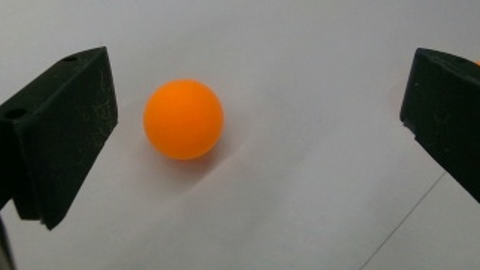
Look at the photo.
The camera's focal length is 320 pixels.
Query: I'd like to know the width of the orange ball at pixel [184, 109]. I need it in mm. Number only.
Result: 37
